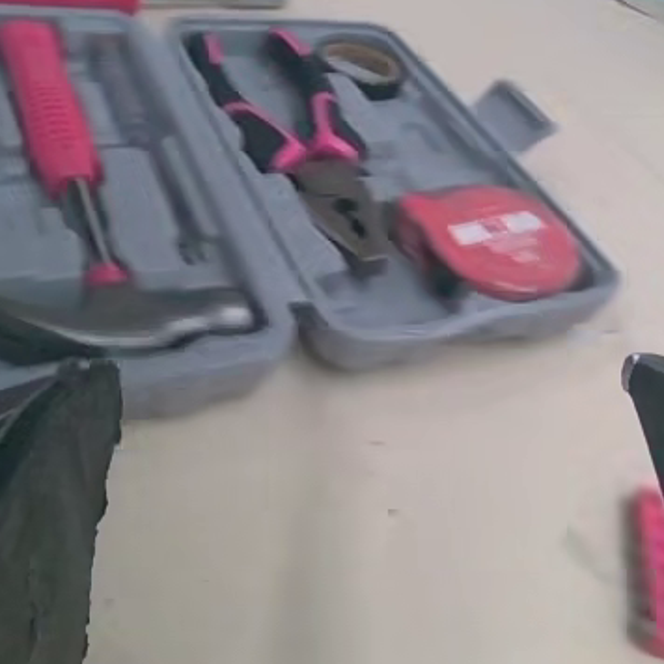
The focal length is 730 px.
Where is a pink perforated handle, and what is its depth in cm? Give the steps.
Location: (60, 150)
Edges: (20, 113), (74, 95)
Size in pixels = sqrt((74 - 20)**2 + (113 - 95)**2) = 57 px
True size ~ 2.0 cm
Distance from the camera = focal length * true size / size in pixels = 730 * 2.0 / 57 = 25.6 cm
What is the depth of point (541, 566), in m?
0.194
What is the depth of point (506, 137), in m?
0.315
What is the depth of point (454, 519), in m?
0.198
